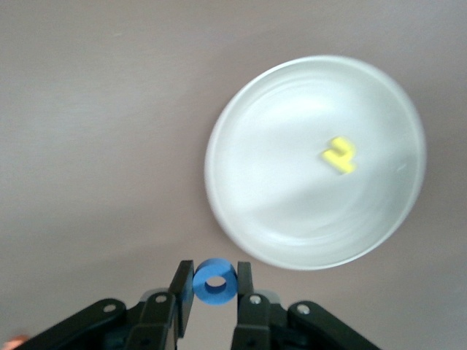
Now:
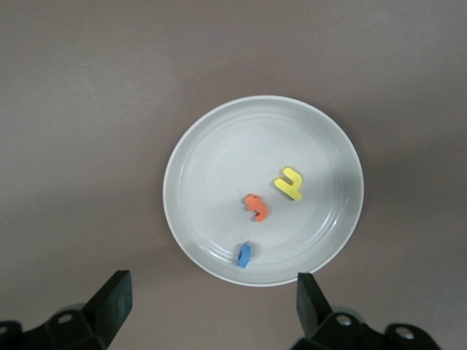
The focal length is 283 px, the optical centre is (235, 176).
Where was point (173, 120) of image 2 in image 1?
[212, 92]
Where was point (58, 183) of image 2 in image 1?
[87, 166]
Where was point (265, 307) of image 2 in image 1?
[312, 294]
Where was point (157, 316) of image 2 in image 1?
[195, 309]
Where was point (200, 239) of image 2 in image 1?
[243, 221]
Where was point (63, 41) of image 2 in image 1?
[93, 10]
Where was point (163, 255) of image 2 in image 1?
[202, 242]
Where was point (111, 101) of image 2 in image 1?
[145, 74]
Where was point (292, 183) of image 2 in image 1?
[342, 154]
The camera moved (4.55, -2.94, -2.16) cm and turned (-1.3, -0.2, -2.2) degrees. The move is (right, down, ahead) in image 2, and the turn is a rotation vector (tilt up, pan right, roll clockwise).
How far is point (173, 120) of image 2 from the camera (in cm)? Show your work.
Same point in image 1: (212, 92)
Lens distortion: small
Corrected for the turn = (212, 92) rotated by (1.3, 0.2, 2.2) degrees = (216, 84)
Shift in x = 216 − 173 = 43 px
Pixels from centre = 216 − 235 = -19 px
Depth = (focal length × move right − pixels from centre × move ahead) ÷ shift = (283 × 4.55 − (-19) × (-2.16)) ÷ 43 = (1287.65 − 41.04) ÷ 43 = 1246.61 ÷ 43 = 29.0 cm
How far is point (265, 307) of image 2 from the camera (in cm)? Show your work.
Same point in image 1: (312, 294)
Lens distortion: small
Corrected for the turn = (312, 294) rotated by (1.3, 0.2, 2.2) degrees = (308, 289)
Shift in x = 308 − 265 = 43 px
Pixels from centre = 308 − 235 = 73 px
Depth = (focal length × move right − pixels from centre × move ahead) ÷ shift = (283 × 4.55 − 73 × (-2.16)) ÷ 43 = (1287.65 − (-157.68)) ÷ 43 = 1445.33 ÷ 43 = 33.6 cm
